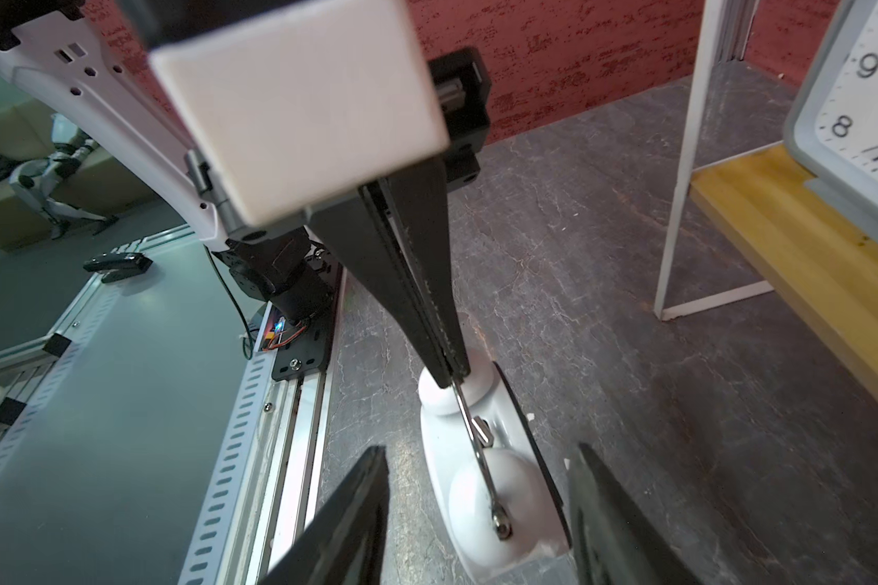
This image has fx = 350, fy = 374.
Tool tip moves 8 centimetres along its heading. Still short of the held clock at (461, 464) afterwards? No
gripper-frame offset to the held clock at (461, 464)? 0.6 centimetres to the left, then 4.2 centimetres down, then 3.0 centimetres forward
